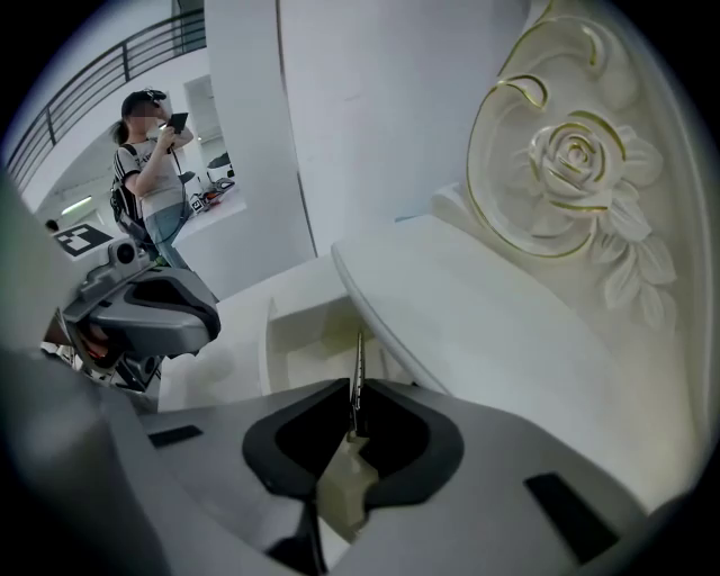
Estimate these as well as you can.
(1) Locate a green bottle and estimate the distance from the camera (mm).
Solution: no green bottle in this image
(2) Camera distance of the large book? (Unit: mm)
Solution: not found
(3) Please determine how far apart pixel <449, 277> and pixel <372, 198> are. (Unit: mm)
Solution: about 256 mm
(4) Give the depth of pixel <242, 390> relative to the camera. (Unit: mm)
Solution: about 146 mm
